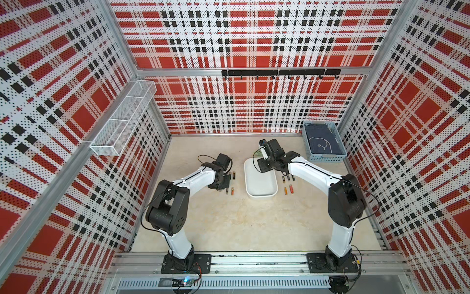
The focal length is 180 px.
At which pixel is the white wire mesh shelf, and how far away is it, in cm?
(111, 139), 69.7 cm
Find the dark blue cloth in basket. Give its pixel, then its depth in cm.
(322, 139), 109.6 cm
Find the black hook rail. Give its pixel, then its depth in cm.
(304, 72), 90.3 cm
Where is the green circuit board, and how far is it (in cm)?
(188, 282), 69.9 cm
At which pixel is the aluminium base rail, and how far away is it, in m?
(229, 272), 0.742 m
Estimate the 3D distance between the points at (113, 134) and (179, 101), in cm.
45.2
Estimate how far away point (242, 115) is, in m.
1.19
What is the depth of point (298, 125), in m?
1.25
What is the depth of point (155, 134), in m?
1.14
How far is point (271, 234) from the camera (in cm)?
82.8
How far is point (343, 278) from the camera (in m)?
0.72
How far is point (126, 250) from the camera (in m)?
0.83
